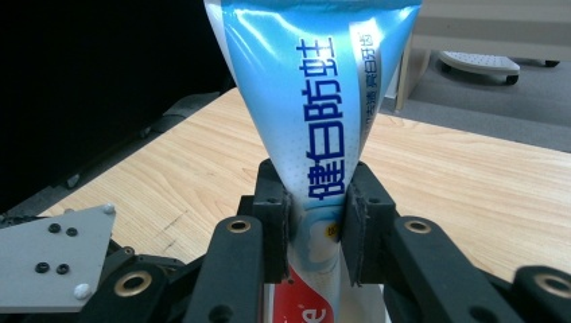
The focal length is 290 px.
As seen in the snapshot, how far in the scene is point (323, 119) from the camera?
2.91 inches

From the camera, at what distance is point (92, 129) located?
1.284m

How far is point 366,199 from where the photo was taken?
0.075 m

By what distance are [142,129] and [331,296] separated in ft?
5.300

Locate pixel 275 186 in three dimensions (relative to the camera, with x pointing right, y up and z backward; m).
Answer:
(-0.003, -0.007, -0.083)

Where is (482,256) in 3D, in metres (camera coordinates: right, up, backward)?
(0.158, -0.076, -0.232)

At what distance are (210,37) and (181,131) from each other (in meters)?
1.385

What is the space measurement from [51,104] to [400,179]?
131.6cm

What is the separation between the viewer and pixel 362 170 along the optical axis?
0.092 meters

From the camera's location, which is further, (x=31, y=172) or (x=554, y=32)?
(x=31, y=172)

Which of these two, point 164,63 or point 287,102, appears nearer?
point 287,102

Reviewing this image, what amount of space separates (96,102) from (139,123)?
0.241m

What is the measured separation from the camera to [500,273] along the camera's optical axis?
0.219m

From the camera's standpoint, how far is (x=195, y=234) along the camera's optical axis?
0.919 feet

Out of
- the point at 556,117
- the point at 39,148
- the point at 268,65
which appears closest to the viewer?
the point at 268,65

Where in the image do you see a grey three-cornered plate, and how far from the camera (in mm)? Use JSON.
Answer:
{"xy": [51, 259], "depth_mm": 125}

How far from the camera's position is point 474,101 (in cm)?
147.5

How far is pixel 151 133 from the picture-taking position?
1609 mm
